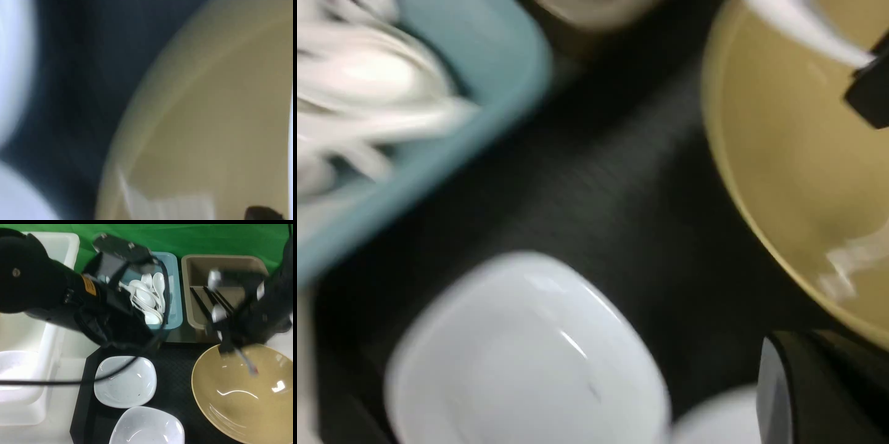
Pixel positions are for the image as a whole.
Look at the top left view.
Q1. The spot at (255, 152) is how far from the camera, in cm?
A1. 23.8 centimetres, roughly.

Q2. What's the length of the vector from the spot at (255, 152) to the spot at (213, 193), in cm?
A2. Around 3.4 centimetres.

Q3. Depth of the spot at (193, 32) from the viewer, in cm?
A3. Roughly 24.0 centimetres.

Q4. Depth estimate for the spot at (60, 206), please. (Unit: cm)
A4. 27.0 centimetres, roughly.

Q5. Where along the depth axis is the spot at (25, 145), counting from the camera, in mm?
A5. Roughly 267 millimetres from the viewpoint.

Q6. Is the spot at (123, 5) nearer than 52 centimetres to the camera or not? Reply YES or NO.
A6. YES

